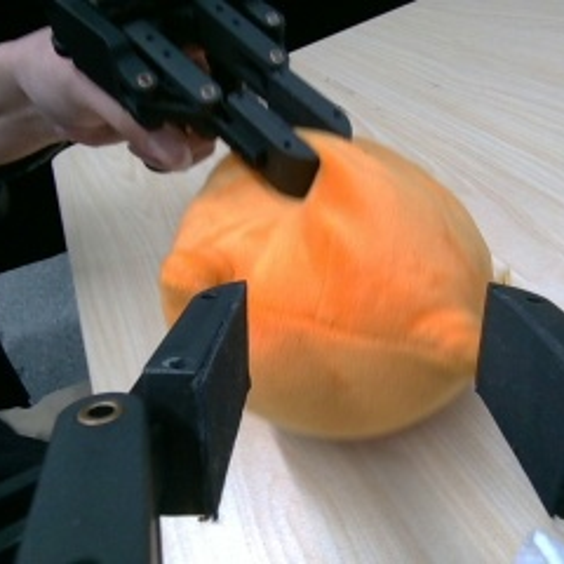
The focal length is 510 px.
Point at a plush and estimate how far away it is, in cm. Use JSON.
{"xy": [360, 257], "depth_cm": 16.0}
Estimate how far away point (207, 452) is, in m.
0.072
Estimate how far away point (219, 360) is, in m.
0.078
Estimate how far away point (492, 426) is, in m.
0.212
